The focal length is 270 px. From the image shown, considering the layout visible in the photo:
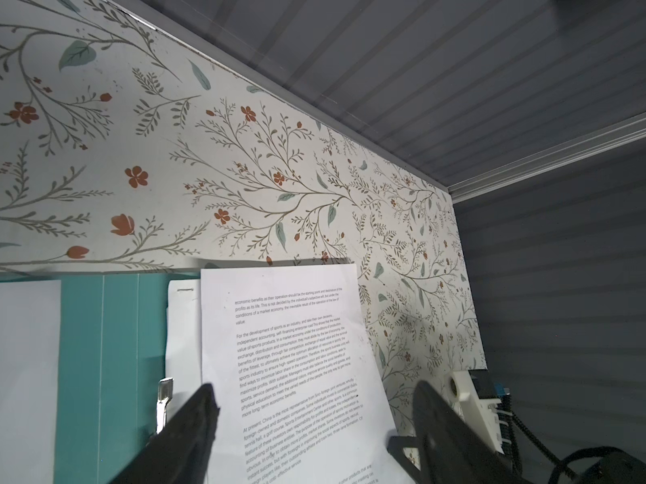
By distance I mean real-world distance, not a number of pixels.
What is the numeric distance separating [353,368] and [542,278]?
1.886 ft

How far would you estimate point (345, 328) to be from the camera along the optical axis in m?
0.342

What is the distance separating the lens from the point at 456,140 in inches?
22.68

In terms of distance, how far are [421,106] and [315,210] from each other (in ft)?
0.894

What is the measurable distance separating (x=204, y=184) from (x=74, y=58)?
123mm

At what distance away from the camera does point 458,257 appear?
68.0 centimetres

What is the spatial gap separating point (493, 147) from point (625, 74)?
0.205m

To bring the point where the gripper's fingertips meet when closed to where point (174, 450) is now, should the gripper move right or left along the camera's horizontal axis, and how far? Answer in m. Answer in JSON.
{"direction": "left", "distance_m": 0.033}

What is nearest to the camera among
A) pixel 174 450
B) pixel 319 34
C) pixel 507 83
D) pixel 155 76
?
pixel 174 450

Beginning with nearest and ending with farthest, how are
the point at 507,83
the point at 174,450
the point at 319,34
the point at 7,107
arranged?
the point at 174,450 → the point at 7,107 → the point at 319,34 → the point at 507,83

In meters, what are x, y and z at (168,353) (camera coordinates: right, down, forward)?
(-0.116, 0.078, 0.201)

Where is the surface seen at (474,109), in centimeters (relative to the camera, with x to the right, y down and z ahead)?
(26.6, -21.9, 48.9)

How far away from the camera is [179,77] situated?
0.855ft

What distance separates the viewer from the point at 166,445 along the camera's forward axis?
0.065 m

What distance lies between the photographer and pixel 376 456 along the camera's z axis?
1.085 feet

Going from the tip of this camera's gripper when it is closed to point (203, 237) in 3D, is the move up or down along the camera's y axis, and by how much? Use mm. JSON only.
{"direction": "up", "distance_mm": 55}

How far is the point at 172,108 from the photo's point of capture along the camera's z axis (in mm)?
248

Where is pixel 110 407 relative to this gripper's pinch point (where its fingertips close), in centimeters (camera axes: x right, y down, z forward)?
(-13.5, 5.0, 7.8)

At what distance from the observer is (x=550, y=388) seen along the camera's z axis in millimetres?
622

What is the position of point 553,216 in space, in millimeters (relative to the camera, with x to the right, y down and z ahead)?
(534, -55, 650)

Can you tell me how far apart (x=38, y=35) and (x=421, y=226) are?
22.46 inches

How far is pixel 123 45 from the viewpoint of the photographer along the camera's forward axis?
229 millimetres

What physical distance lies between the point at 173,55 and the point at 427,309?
0.508 m

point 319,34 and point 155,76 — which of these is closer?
point 155,76

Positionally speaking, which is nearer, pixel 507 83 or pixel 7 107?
pixel 7 107

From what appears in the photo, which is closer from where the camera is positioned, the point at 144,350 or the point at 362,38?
the point at 144,350

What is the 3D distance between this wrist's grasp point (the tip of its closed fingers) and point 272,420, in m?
0.189
